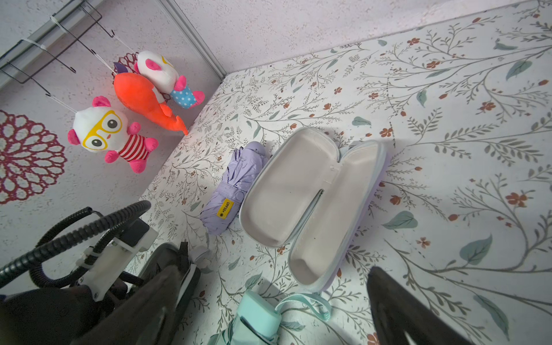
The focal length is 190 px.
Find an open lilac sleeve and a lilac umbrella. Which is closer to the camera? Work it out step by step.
Open lilac sleeve: at (299, 194), depth ≈ 29.9 cm
Lilac umbrella: at (235, 185), depth ≈ 34.0 cm
Depths: 29.9 < 34.0
Closer to the camera: open lilac sleeve
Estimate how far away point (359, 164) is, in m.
0.270
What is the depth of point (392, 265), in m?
0.204
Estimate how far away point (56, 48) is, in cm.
47.5
